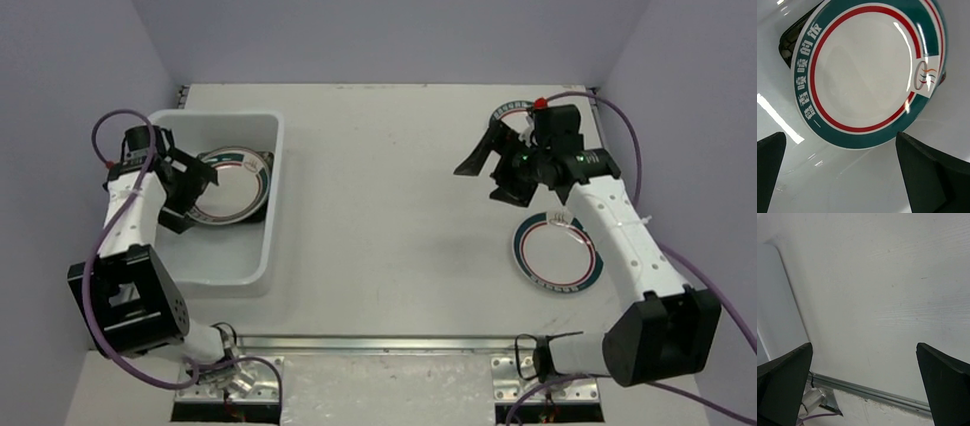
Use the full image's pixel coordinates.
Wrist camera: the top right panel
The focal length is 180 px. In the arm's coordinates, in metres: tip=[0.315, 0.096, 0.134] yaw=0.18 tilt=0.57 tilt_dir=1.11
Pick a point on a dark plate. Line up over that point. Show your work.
Dark plate: at (788, 41)
Where the gripper would land: (820, 104)
Error right in the picture: about -0.024 m
Error up in the picture: about 0.066 m
Picture right, in the arm's axes = (cos(yaw), sin(yaw)) = (cos(0.18), sin(0.18)) = (0.984, 0.179)
Picture up, in the arm's axes = (-sin(yaw), cos(yaw)) = (-0.179, 0.984)
Move = error right * picture right + error up * picture up = -0.024 * (0.984, 0.179) + 0.066 * (-0.179, 0.984) = (-0.035, 0.061) m
Target = tip + move = (0.315, 0.096) + (-0.035, 0.061) = (0.280, 0.157) m
Distance to move = sqrt((-0.035)^2 + 0.061^2) = 0.070 m
Lined up before the move (within 0.02 m)? 0.070 >= 0.02, so no
